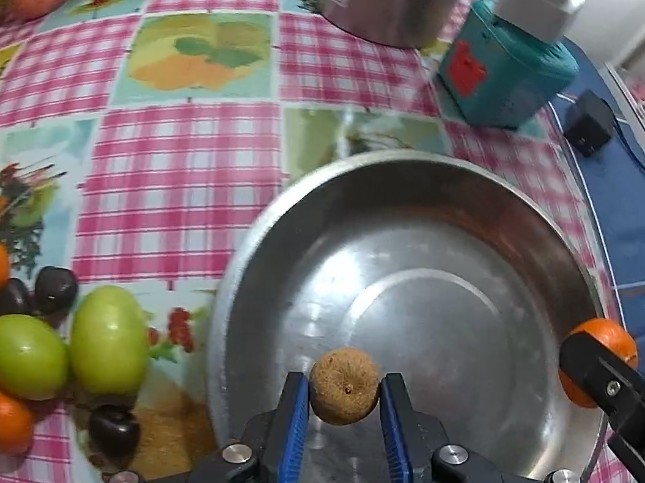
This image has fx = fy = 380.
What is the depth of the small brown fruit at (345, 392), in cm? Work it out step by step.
True size ≈ 2.5 cm
Opposite edges: (343, 347), (347, 425)
Size in pixels = √((347 − 343)² + (425 − 347)²) = 78 px
Depth = focal length × true size / size in pixels = 380 × 2.5 / 78 = 12.2 cm
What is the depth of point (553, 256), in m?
0.211
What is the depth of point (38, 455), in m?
0.132
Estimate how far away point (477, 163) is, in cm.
25.1
